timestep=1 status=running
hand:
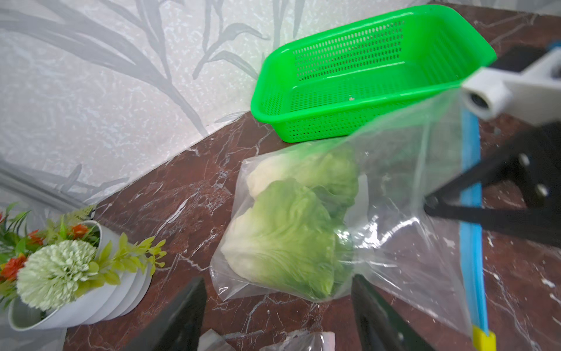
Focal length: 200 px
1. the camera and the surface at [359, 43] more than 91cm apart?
No.
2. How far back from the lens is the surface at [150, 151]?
About 54.4cm.
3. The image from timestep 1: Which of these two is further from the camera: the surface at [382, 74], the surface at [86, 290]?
The surface at [382, 74].
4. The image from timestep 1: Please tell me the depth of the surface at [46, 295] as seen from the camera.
About 20.0cm.
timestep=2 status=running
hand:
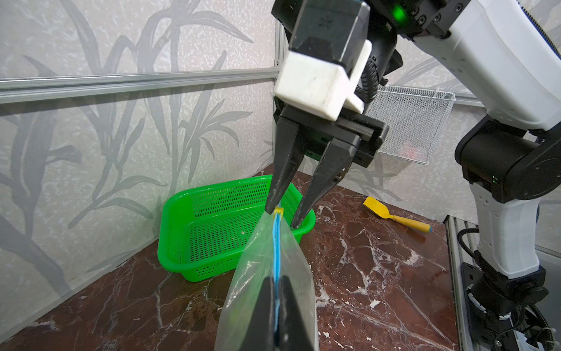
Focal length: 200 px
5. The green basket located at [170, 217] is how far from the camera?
About 51.1cm.
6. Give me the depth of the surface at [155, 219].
About 57.7cm.
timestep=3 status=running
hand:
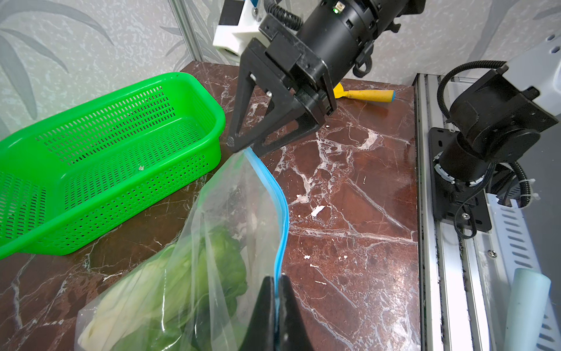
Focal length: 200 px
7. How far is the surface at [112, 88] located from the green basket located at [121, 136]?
About 17.5cm.
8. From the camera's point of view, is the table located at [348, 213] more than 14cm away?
Yes.
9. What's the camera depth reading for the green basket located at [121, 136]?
About 44.9cm.
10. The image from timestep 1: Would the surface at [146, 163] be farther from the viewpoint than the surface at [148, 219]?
Yes.
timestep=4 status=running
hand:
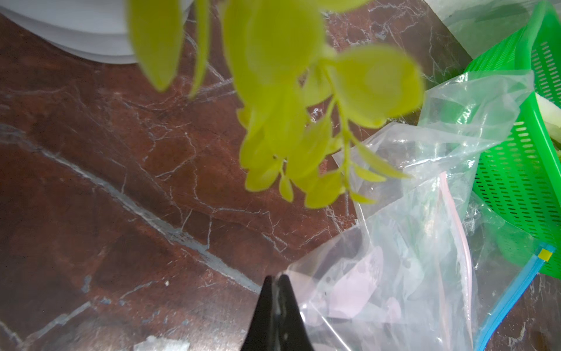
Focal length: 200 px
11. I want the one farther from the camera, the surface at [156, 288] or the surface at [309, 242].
The surface at [309, 242].
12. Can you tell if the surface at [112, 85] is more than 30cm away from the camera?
No.
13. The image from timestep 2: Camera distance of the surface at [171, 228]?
About 49.5cm.
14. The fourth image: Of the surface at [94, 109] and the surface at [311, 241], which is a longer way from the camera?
The surface at [311, 241].
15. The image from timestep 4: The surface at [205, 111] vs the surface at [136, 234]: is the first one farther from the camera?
Yes.
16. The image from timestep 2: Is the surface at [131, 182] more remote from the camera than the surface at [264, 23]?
No.
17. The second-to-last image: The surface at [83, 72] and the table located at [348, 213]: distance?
About 65.9cm.
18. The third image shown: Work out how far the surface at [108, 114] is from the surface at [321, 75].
About 48.8cm.
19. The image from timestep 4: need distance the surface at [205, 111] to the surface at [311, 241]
About 13.4cm.
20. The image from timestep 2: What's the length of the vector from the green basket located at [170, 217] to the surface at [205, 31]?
About 48.9cm.
